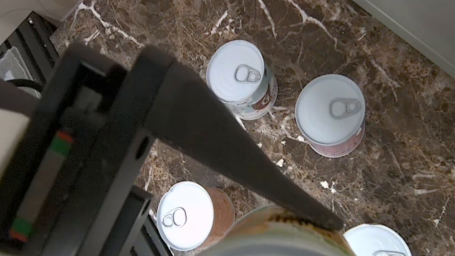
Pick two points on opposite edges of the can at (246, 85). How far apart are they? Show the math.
Real size: about 9.5 cm
Edges: (219, 48), (266, 112)
Size in pixels = sqrt((266 - 219)^2 + (112 - 48)^2) = 79 px
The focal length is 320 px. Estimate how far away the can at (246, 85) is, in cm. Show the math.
Distance from the camera = focal length * real size / size in pixels = 320 * 9.5 / 79 = 38.5 cm
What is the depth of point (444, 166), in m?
0.364
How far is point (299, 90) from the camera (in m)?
0.425
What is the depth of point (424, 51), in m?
0.382
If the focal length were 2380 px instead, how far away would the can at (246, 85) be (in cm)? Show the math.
Distance from the camera = focal length * real size / size in pixels = 2380 * 9.5 / 79 = 286.2 cm
